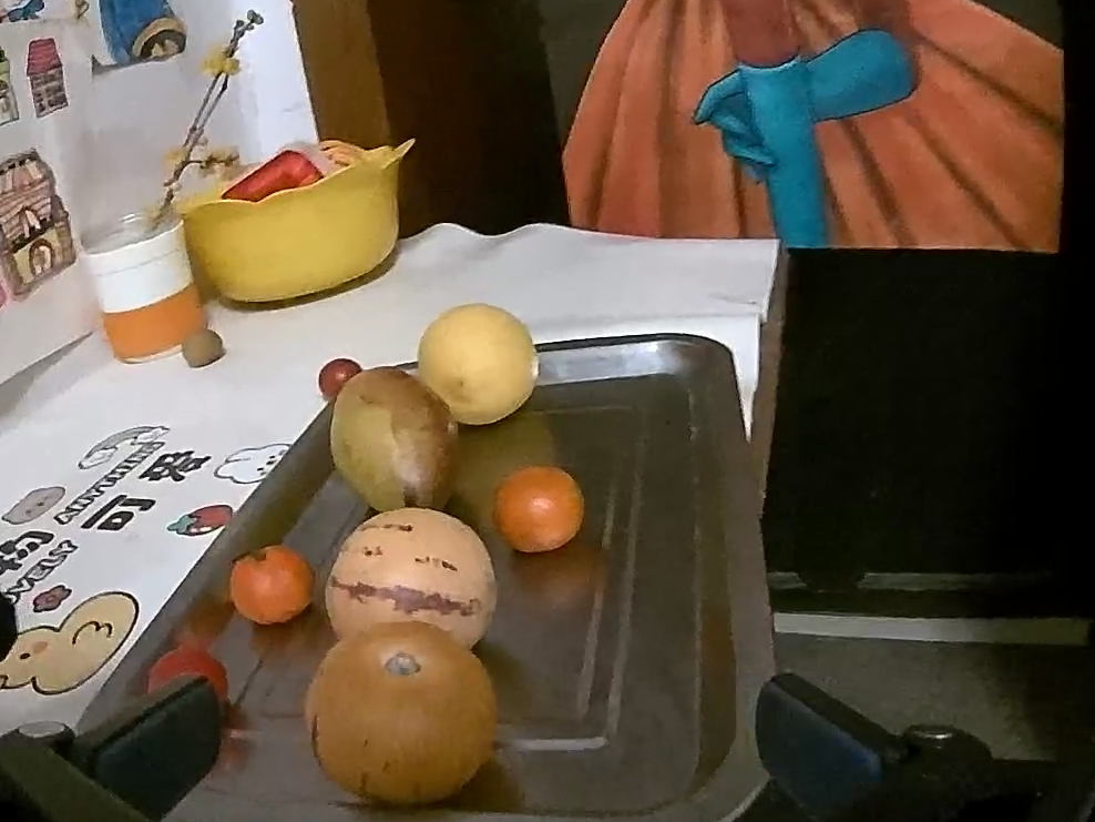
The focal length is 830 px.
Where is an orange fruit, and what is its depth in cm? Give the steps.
Pixel: (536, 510)
Opposite edges: (493, 509), (584, 509)
Size in pixels = 584 - 493 = 91 px
Real size: about 3.1 cm
Distance = focal length * real size / size in pixels = 830 * 3.1 / 91 = 28.3 cm
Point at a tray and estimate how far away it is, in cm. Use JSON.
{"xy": [630, 646], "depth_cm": 23.9}
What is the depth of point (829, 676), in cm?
102.3
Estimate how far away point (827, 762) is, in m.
0.100
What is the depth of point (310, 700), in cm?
19.1
